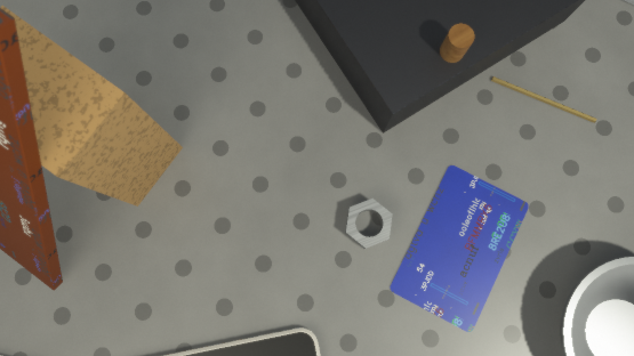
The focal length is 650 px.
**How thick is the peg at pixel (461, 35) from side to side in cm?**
1.4

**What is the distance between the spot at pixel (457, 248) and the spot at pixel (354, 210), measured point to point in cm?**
6.7

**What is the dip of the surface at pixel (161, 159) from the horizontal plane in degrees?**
90

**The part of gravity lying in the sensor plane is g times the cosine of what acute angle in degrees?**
82

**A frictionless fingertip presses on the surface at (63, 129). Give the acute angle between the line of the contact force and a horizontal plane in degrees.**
90

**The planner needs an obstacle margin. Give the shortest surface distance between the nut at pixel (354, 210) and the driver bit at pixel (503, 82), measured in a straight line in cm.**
10.8

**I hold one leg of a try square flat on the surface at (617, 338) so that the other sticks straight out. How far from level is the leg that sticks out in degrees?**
90

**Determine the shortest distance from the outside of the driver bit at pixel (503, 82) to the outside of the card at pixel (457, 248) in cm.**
6.0

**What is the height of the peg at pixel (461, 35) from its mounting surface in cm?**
2.5

